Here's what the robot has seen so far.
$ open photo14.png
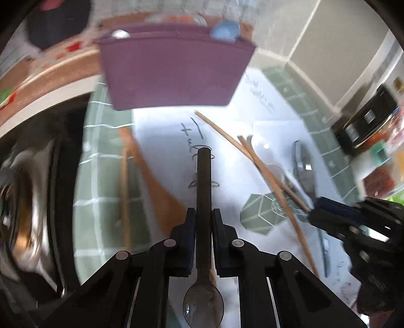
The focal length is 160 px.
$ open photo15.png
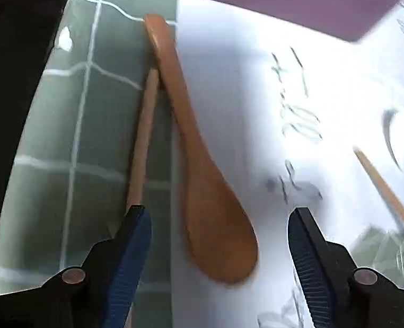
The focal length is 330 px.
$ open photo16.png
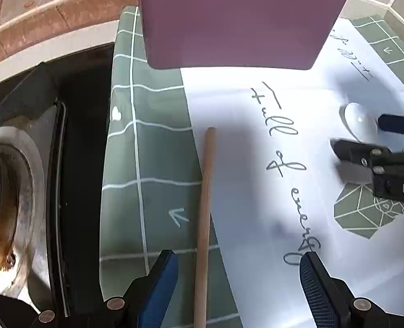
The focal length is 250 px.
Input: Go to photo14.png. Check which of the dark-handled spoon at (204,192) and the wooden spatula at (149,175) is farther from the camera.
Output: wooden spatula
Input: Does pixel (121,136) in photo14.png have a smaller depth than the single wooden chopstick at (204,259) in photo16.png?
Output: No
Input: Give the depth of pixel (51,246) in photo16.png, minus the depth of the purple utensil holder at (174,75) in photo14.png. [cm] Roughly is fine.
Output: -3
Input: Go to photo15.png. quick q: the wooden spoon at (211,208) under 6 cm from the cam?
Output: No
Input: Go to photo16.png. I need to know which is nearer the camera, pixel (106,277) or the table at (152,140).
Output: pixel (106,277)
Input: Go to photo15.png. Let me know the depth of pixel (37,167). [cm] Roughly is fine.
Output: 12
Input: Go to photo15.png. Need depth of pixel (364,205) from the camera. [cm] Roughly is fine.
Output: 17
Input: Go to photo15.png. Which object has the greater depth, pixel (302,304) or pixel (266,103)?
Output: pixel (266,103)
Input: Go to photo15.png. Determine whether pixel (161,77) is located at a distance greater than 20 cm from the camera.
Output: No
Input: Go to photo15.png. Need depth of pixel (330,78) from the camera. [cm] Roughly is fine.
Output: 20
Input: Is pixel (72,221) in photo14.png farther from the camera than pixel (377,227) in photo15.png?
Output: No
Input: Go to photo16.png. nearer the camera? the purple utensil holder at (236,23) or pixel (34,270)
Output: pixel (34,270)
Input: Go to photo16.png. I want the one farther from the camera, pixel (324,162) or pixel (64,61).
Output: pixel (64,61)
